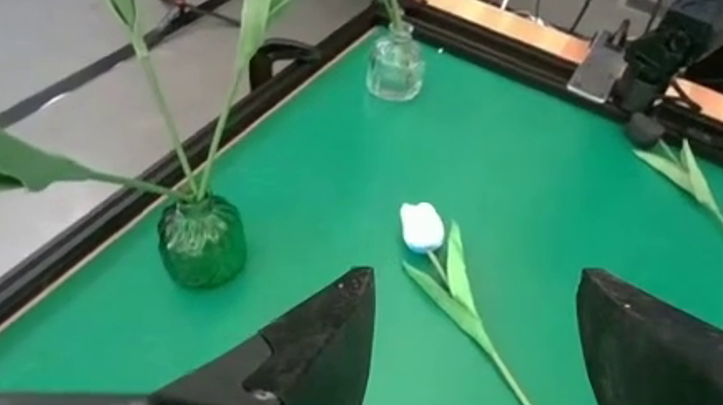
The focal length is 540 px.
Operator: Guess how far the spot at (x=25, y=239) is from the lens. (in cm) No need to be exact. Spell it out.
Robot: One hundred forty-five centimetres
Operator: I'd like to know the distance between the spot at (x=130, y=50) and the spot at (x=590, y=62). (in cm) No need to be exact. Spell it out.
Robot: One hundred eighty-one centimetres
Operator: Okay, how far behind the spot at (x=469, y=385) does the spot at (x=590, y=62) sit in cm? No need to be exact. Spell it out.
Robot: Twenty-nine centimetres
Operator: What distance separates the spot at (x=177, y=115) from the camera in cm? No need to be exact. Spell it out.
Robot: One hundred eighty-three centimetres
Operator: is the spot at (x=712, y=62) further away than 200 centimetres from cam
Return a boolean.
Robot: False
